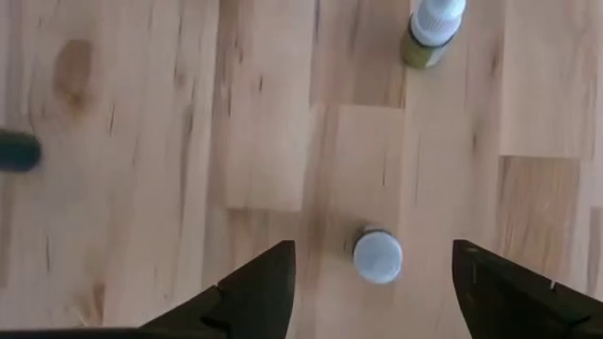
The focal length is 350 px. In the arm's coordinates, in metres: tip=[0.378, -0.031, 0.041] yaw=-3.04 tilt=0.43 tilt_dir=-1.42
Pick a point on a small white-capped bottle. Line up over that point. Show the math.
Small white-capped bottle: at (378, 255)
Where the gripper would land: (371, 249)
Error right in the image ~ 0.002 m
Error up in the image ~ -0.002 m
Image right, in the arm's axes = (cos(yaw), sin(yaw)) = (cos(-3.04), sin(-3.04)) = (-0.995, -0.101)
Image up, in the arm's axes = (-sin(yaw), cos(yaw)) = (0.101, -0.995)
Move = error right * image right + error up * image up = 0.002 * (-0.995, -0.101) + (-0.002) * (0.101, -0.995) = (-0.002, 0.002) m
Target = tip + move = (0.378, -0.031) + (-0.002, 0.002) = (0.376, -0.029) m
Distance to move = sqrt((-0.002)**2 + 0.002**2) = 0.003 m
Lined up before moving (within 0.02 m)? 0.003 < 0.02, so yes
